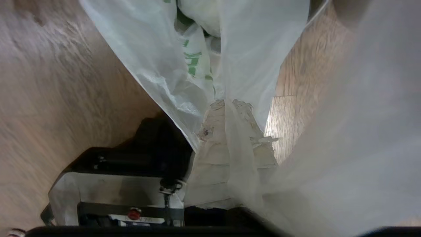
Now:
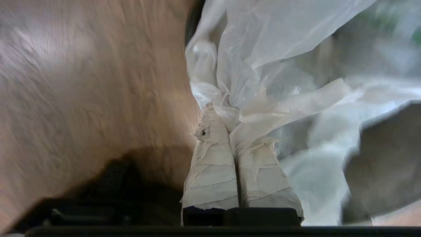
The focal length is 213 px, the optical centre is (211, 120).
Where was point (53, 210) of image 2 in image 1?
[100, 157]
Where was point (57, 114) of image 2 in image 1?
[96, 76]
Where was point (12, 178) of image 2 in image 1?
[65, 139]
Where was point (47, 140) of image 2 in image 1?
[90, 102]
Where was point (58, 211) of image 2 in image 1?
[104, 159]
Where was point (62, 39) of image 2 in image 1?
out of view
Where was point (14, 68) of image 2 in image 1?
[58, 32]
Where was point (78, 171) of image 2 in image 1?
[118, 132]
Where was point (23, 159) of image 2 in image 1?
[72, 121]
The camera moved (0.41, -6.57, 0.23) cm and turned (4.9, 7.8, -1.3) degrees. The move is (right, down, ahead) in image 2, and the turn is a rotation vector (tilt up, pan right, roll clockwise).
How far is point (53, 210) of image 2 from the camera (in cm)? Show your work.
In image 1: (100, 157)
Lens distortion: small
Without the rotation = (100, 157) rotated by (-4.9, -7.8, 1.3) degrees = (56, 177)
Shift in y = 177 - 210 = -33 px
Pixels from centre = 177 - 120 = 57 px
Depth = (focal length * move down - pixels from centre * move ahead) / shift = (213 * (-6.57) - 57 * 0.23) / (-33) = (-1399.41 - 13.11) / (-33) = -1412.52 / (-33) = 42.8 cm
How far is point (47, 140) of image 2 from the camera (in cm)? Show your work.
In image 1: (90, 102)
Lens distortion: small
Without the rotation = (90, 102) rotated by (-4.9, -7.8, 1.3) degrees = (49, 116)
Shift in y = 116 - 140 = -24 px
Pixels from centre = 116 - 120 = -4 px
Depth = (focal length * move down - pixels from centre * move ahead) / shift = (213 * (-6.57) - (-4) * 0.23) / (-24) = (-1399.41 - (-0.92)) / (-24) = -1398.49 / (-24) = 58.3 cm
